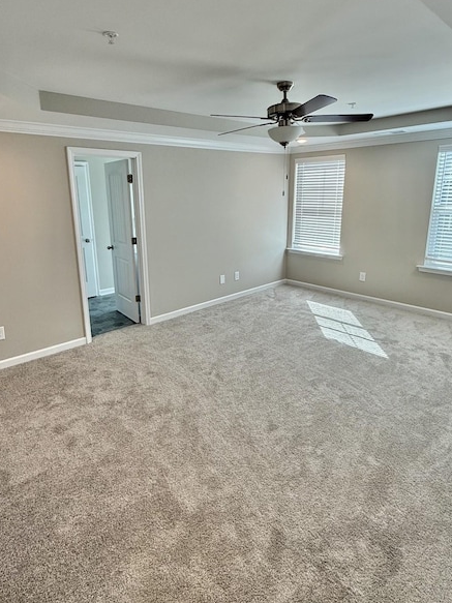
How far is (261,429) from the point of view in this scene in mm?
2647

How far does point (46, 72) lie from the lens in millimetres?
2367

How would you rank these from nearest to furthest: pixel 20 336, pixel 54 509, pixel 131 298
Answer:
pixel 54 509 < pixel 20 336 < pixel 131 298

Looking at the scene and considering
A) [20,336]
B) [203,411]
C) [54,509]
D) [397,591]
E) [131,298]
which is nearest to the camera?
[397,591]

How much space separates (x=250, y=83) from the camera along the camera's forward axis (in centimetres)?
275

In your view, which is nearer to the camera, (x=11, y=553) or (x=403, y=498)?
(x=11, y=553)

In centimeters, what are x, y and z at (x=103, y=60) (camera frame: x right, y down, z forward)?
(-79, -156, 219)

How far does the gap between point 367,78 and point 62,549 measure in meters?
3.60

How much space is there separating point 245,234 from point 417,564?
4378 mm

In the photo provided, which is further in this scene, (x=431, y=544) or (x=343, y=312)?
(x=343, y=312)

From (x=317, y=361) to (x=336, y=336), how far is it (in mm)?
722

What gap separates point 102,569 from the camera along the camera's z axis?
1.69m

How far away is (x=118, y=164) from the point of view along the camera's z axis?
14.1ft

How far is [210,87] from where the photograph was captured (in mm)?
2834

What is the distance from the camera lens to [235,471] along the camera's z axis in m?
2.28

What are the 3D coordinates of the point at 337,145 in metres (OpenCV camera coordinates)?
(1.62, -2.30, 5.19)

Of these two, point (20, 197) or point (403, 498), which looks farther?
point (20, 197)

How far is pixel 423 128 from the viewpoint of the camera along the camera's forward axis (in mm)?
4253

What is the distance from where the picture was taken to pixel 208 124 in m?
4.02

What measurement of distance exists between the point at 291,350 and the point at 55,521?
257 cm

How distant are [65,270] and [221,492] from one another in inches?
106

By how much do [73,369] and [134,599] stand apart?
7.29 ft

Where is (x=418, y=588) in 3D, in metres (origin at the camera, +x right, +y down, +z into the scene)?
(0.82, 1.22, 1.67)
